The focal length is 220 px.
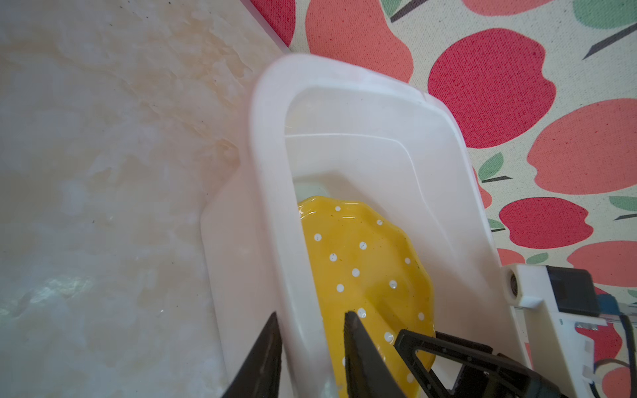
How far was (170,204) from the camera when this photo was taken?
0.21 m

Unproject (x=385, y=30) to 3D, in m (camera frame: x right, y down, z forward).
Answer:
(0.099, -0.215, 0.311)

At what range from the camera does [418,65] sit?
1.082 ft

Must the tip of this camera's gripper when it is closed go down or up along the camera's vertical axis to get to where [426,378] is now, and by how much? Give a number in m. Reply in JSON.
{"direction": "down", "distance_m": 0.069}

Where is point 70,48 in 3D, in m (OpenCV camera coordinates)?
(-0.201, -0.113, 0.183)

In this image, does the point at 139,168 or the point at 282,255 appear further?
the point at 139,168

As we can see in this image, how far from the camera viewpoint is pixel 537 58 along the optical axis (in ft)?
0.92

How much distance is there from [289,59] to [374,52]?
28.8cm

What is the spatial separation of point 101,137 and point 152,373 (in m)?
0.18

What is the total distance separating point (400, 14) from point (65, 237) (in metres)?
0.41

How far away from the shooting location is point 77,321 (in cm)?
15.8

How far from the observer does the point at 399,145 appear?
8.75 inches

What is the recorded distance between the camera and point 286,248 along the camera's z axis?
0.269 feet

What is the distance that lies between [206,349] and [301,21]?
0.41 m

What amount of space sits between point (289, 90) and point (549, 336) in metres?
0.18

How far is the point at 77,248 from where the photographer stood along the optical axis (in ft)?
0.54

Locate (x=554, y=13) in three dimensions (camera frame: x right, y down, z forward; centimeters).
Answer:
(26.8, -18.9, 24.8)

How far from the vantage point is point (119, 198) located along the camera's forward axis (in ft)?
0.61

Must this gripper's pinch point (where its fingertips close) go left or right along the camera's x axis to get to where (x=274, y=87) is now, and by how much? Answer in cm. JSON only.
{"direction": "left", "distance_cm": 1.7}

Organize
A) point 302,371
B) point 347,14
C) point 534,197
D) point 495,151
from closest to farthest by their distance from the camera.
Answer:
point 302,371
point 347,14
point 495,151
point 534,197

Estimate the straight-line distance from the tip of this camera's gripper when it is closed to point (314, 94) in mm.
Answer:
102

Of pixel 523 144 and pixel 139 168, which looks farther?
pixel 523 144

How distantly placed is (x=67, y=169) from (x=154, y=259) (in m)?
0.09

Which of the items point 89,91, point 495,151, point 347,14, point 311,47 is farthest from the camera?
point 495,151

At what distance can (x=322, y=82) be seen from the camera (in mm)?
115

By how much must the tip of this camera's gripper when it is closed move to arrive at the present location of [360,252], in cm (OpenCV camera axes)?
(3.6, -0.8, 8.1)

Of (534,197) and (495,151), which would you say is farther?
(534,197)
